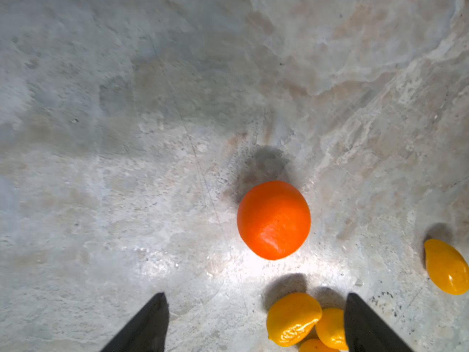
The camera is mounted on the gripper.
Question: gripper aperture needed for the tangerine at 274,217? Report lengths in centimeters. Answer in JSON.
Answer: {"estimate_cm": 4.0}

